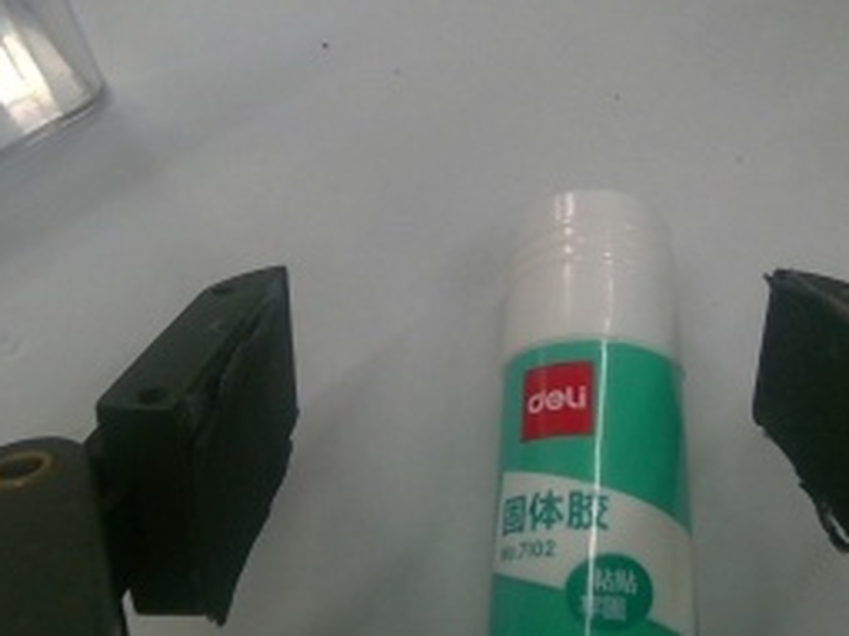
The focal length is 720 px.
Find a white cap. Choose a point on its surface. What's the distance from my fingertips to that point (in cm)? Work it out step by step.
Where the fingertips would meet: pixel (518, 347), depth: about 11.2 cm
White cap: pixel (594, 278), depth: about 9.9 cm
Ahead = object depth - fingertip depth = 9.9 - 11.2 = -1.3 cm
Right of the fingertips: about 0.9 cm
Down from the fingertips: about -1.0 cm
Total distance = sqrt(ahead^2 + right^2 + down^2) = sqrt((-1.3)^2 + 0.9^2 + (-1.0)^2) = 1.9 cm
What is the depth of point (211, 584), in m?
0.07
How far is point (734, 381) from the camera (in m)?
0.12
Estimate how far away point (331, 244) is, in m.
0.13
